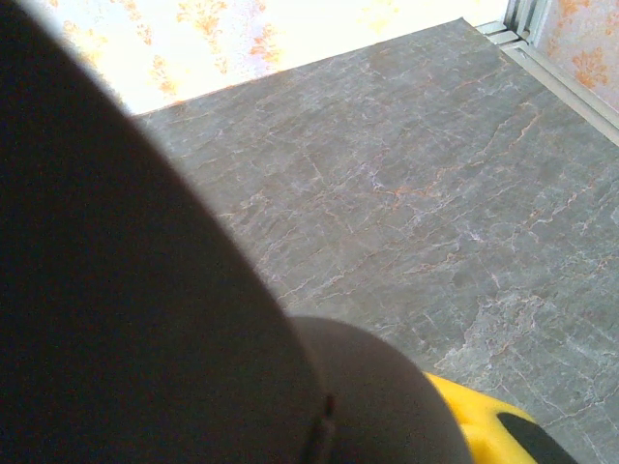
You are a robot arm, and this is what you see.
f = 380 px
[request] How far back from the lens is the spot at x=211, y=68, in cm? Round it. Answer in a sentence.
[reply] Relative to the camera, the spot at x=211, y=68 sits at a depth of 49 cm.
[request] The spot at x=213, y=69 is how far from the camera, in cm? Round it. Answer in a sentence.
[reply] Along the camera's viewing axis, the spot at x=213, y=69 is 49 cm out.
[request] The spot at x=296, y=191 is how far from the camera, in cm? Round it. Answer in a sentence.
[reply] From the lens, the spot at x=296, y=191 is about 38 cm away.
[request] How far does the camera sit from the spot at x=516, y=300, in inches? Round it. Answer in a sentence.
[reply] The spot at x=516, y=300 lies at roughly 11 in from the camera.
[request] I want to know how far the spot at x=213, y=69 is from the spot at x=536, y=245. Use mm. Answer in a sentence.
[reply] From the spot at x=213, y=69 to the spot at x=536, y=245 it is 426 mm.
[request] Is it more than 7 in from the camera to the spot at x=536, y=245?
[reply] Yes.
